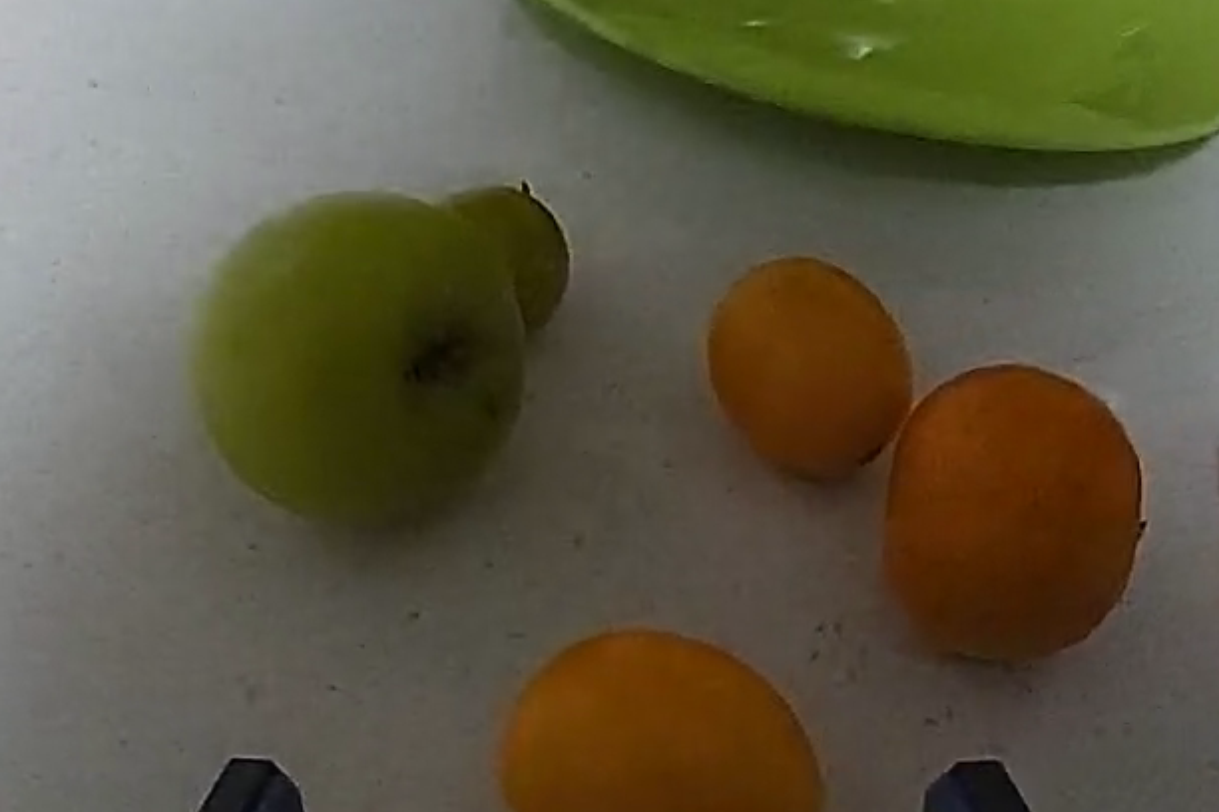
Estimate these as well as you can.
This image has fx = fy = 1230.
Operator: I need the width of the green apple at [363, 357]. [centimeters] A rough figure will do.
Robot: 5 cm.
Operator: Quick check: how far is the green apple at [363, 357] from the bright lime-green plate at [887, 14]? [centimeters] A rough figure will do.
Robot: 22 cm.
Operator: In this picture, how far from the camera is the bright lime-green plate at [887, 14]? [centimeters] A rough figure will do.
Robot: 31 cm.
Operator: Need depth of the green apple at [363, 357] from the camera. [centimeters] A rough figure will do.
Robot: 16 cm.
